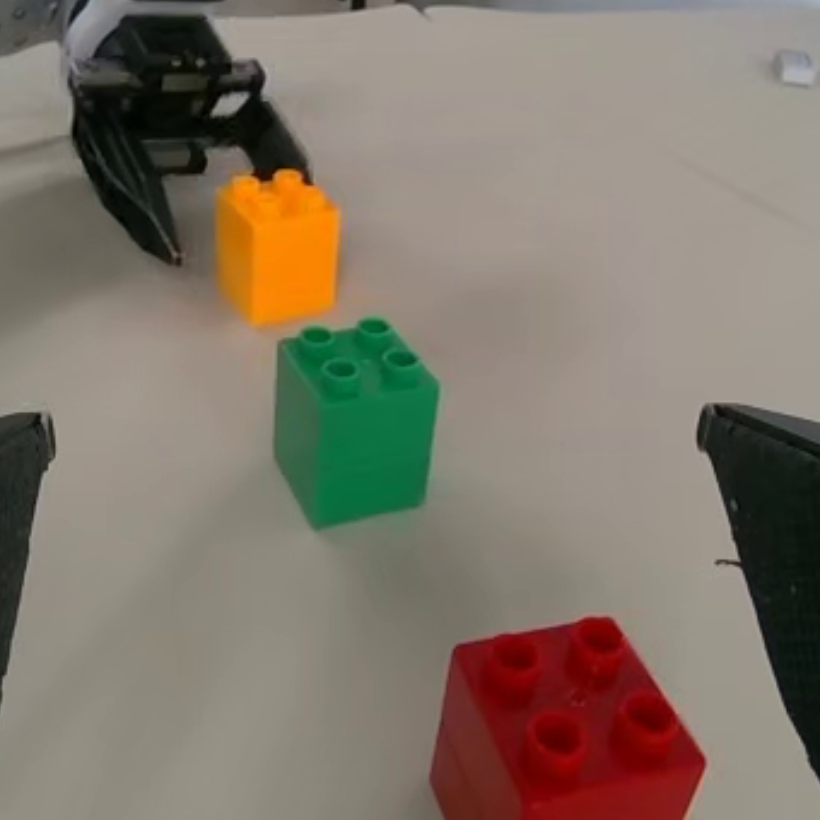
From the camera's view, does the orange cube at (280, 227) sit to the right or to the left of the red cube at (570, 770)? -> Left
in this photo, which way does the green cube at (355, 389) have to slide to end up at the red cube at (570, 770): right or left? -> Right
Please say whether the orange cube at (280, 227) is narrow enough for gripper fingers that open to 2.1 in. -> Yes
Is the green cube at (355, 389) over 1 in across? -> Yes
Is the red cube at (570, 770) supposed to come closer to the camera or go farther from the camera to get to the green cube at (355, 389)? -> Farther
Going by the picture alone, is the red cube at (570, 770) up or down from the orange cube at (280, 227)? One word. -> Down
